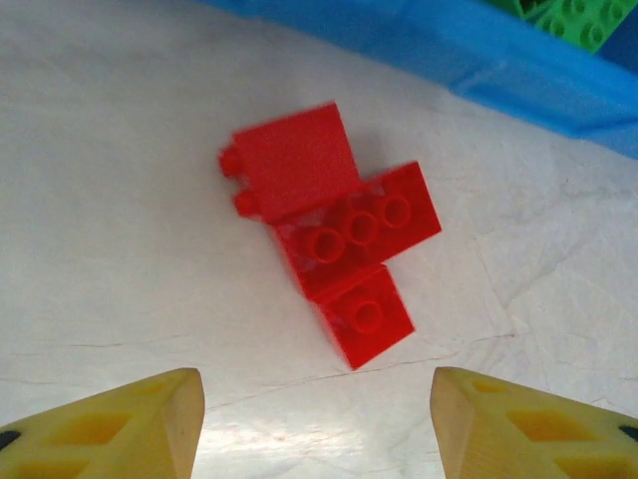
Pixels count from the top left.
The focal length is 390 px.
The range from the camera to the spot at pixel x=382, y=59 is 0.15 metres.
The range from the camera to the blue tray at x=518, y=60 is 0.13 metres.
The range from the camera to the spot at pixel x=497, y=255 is 0.20 metres.
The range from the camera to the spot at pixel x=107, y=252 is 0.15 metres.
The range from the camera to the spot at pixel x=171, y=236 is 0.15 metres.
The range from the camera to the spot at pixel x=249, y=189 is 0.13 metres.
